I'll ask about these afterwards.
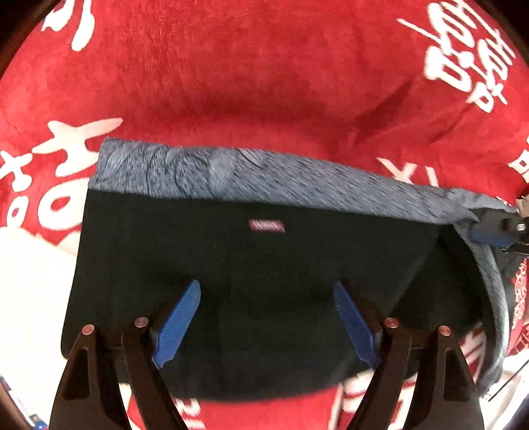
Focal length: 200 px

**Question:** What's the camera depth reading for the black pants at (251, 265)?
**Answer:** About 5.2 inches

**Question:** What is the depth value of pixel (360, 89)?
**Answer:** About 5.6 inches

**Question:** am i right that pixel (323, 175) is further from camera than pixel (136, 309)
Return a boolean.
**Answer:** True

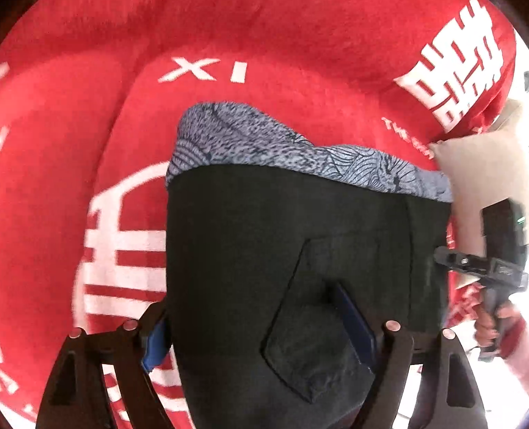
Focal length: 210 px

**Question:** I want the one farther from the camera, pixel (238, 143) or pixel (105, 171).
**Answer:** Pixel (105, 171)

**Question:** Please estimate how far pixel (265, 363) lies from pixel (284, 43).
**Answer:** About 13.1 inches

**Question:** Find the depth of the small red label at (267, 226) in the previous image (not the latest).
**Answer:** About 5.5 inches

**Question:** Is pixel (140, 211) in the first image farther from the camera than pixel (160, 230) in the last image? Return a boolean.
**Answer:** False

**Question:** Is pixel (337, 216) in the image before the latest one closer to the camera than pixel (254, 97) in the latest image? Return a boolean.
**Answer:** True

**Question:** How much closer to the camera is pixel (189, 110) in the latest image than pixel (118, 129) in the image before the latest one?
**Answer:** 2.3 inches

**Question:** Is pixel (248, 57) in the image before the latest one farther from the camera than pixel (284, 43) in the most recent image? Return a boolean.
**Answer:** False

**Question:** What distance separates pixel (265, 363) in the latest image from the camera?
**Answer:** About 3.1 inches

